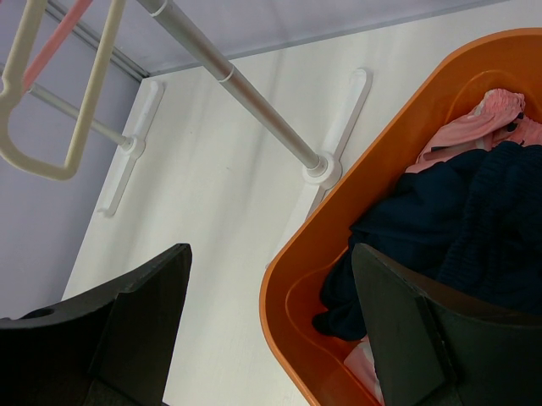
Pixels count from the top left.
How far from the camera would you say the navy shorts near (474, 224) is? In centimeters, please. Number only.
23
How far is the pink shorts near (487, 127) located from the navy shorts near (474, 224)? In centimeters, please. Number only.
17
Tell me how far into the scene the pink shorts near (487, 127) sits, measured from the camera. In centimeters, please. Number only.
35
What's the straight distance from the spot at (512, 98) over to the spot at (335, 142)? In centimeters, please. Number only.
24
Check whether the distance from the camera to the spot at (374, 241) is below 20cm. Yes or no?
No.
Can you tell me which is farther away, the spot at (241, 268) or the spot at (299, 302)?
spot at (241, 268)
